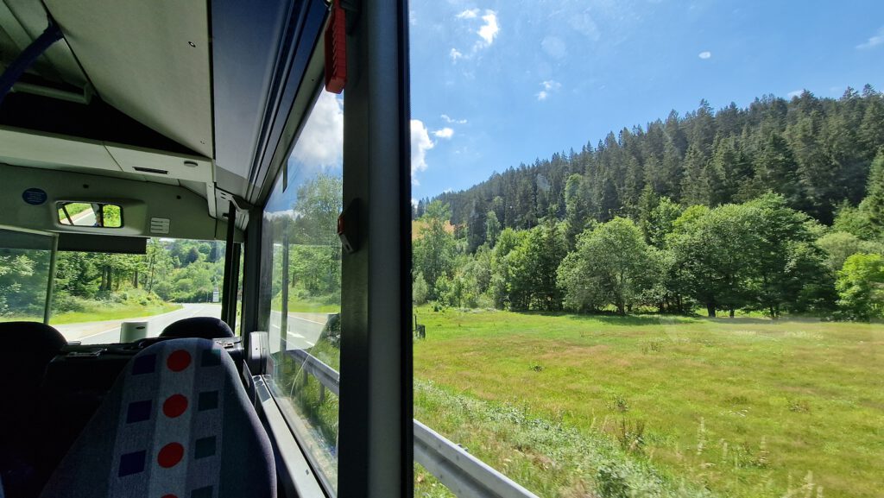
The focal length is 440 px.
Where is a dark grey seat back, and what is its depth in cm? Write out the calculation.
Pixel: (198, 328)
Edges: (162, 329), (232, 330)
Span in pixels = √((232 - 162)² + (330 - 329)²) = 70 px
Physical span ≈ 42.0 cm
Depth = focal length · physical span / span in pixels = 440 · 42.0 / 70 = 264.0 cm
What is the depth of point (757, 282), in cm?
83.0
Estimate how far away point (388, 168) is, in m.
1.110
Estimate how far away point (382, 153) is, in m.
1.105
